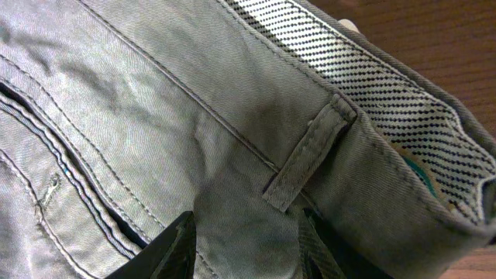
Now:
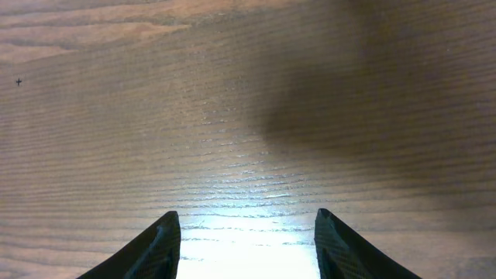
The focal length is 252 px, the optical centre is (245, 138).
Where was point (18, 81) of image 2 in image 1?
out of view
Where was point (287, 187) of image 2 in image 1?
hidden
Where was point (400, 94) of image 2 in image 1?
out of view
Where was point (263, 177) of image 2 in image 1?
hidden
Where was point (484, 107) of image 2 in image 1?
out of view
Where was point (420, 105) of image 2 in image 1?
out of view
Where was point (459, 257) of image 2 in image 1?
out of view
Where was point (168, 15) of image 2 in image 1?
out of view
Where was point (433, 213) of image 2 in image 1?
out of view
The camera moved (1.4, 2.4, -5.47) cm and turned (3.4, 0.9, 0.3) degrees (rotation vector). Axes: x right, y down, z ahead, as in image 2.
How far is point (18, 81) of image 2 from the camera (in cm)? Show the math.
In image 1: out of view, so can't triangulate
Depth ≈ 21.6 cm
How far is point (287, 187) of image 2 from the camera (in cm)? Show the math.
In image 1: hidden, so can't triangulate
Depth ≈ 17.4 cm
